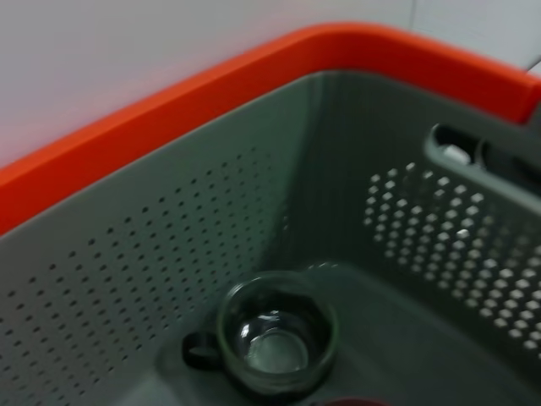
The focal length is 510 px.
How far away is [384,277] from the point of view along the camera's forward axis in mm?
371

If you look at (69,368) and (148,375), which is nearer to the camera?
(69,368)

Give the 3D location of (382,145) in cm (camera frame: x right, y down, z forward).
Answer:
(6.9, -3.6, 30.4)

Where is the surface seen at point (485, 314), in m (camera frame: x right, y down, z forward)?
(0.138, 0.068, 0.325)

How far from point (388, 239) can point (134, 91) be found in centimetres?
19.6

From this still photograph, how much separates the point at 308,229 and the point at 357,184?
0.052 metres

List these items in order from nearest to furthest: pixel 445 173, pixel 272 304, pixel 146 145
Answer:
pixel 146 145 < pixel 445 173 < pixel 272 304

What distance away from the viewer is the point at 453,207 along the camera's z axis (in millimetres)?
301

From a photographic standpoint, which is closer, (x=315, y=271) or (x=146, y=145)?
(x=146, y=145)

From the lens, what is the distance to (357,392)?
1.061 ft

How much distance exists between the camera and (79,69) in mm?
207

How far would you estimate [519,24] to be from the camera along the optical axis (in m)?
0.509

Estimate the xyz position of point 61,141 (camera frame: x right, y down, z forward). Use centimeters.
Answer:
(-8.5, -2.7, 21.7)

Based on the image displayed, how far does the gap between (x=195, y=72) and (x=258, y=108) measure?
4.1 cm

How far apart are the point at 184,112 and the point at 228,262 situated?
0.121 meters

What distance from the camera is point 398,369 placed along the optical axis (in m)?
0.333

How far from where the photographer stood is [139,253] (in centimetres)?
27.0

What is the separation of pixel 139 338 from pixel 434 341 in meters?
0.191

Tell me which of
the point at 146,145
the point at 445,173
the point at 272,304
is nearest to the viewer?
the point at 146,145

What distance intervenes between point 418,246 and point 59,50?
0.784ft

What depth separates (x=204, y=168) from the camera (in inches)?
10.65

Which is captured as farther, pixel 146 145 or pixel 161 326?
pixel 161 326

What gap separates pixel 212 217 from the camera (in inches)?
11.67
